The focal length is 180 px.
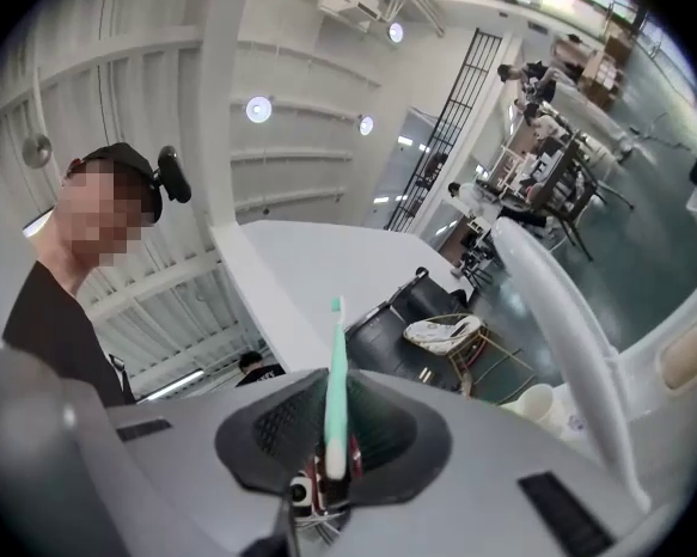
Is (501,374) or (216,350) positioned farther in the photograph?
(216,350)

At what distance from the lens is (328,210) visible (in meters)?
7.247

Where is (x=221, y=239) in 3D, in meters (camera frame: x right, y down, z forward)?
(-0.987, -0.312, 1.228)

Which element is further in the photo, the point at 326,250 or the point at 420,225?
the point at 420,225

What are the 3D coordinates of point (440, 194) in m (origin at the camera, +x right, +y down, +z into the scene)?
(2.719, -2.491, 4.807)

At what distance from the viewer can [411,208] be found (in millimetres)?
6010

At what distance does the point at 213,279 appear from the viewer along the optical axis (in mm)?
1914

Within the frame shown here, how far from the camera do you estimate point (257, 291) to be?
104.3cm

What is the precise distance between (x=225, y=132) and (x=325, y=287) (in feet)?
6.013

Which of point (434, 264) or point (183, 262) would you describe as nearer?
point (183, 262)

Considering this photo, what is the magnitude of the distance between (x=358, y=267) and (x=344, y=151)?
5.492 metres

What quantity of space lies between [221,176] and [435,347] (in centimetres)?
188.5

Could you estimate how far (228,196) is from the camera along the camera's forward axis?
121.7 centimetres

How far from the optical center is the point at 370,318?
1312mm

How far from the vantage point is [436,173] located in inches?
201.39

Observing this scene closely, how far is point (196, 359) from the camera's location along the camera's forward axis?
2.358 m

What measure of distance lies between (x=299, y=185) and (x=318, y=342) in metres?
6.160

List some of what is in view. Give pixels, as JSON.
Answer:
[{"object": "faucet", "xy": [561, 322]}]
